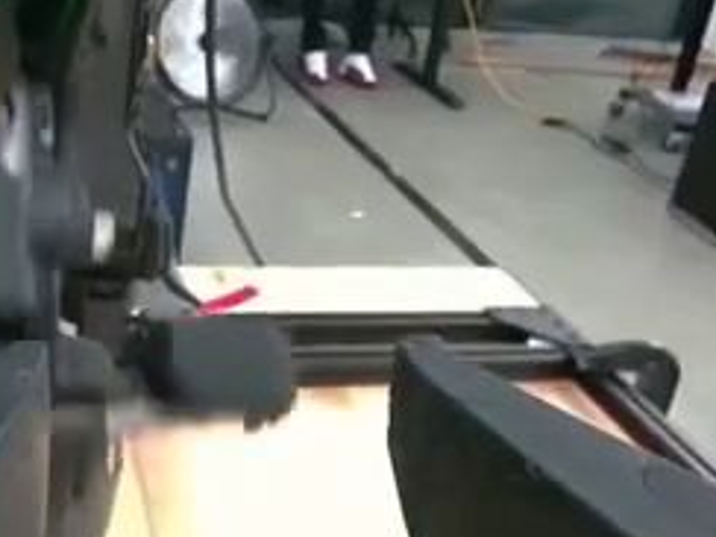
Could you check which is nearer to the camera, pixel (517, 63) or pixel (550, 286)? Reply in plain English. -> Of pixel (517, 63) and pixel (550, 286), the camera is closer to pixel (550, 286).
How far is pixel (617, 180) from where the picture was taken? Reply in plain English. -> From the lens, pixel (617, 180) is about 4.08 metres away.
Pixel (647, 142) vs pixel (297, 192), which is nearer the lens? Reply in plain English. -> Of pixel (647, 142) and pixel (297, 192), the camera is closer to pixel (297, 192).
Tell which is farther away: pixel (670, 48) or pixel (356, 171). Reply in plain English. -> Comparing pixel (670, 48) with pixel (356, 171), the object at greater depth is pixel (670, 48).
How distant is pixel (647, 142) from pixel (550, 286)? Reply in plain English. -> The 3D distance between pixel (550, 286) and pixel (647, 142) comes to 1.77 metres.
